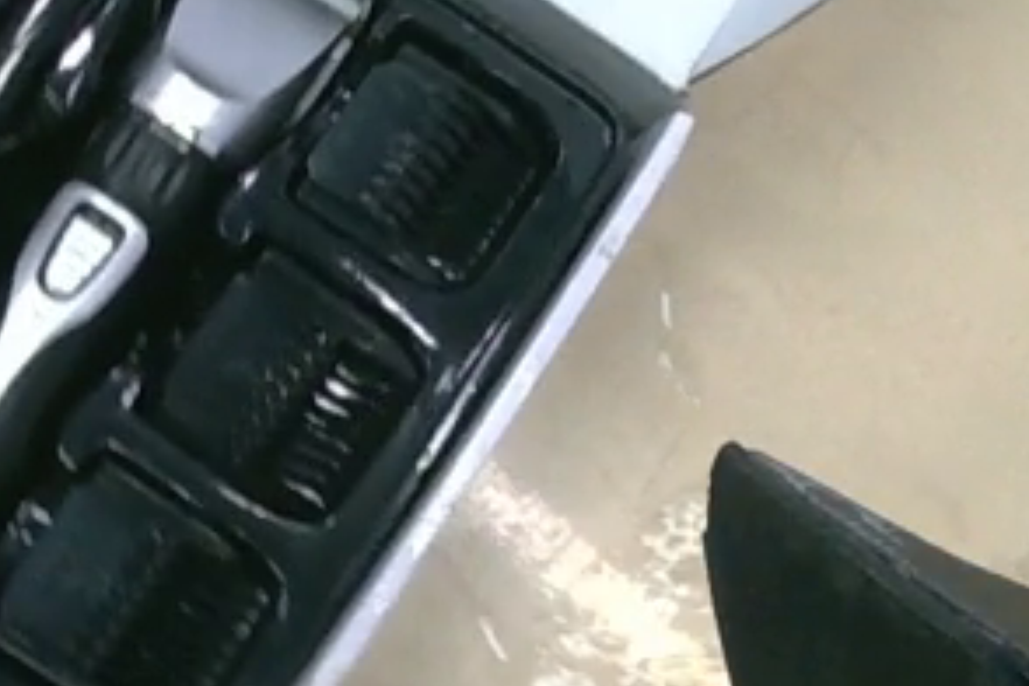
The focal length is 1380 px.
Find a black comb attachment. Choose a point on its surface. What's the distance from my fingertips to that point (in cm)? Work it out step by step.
Where the fingertips would meet: pixel (302, 482), depth ≈ 14.9 cm
Black comb attachment: pixel (432, 162), depth ≈ 32.3 cm
Forward = object depth − fingertip depth = 32.3 − 14.9 = 17.4 cm
Right of the fingertips ≈ 2.9 cm
Down from the fingertips ≈ -5.4 cm
Total distance = √(forward² + right² + down²) = √(17.4² + 2.9² + (-5.4)²) = 18.4 cm
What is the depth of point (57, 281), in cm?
31.2
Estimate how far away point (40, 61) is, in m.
0.320
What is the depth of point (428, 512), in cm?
30.0
